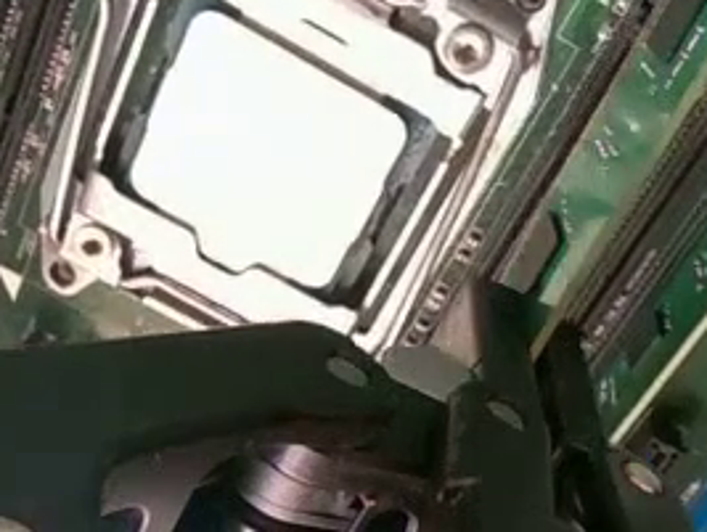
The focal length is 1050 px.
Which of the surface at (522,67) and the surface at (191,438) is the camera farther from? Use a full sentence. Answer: Out of the surface at (522,67) and the surface at (191,438), the one further from the camera is the surface at (522,67).
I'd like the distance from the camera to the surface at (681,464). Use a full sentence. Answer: In camera coordinates, the surface at (681,464) has a depth of 21.5 cm.
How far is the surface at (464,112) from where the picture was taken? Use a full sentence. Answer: The depth of the surface at (464,112) is 19.1 cm.
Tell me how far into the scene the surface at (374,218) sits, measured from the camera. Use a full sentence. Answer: In this image, the depth of the surface at (374,218) is roughly 20.3 cm.
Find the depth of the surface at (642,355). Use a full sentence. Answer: The z-distance from the camera to the surface at (642,355) is 18.8 cm.
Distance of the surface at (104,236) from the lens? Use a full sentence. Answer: Relative to the camera, the surface at (104,236) sits at a depth of 21.2 cm.
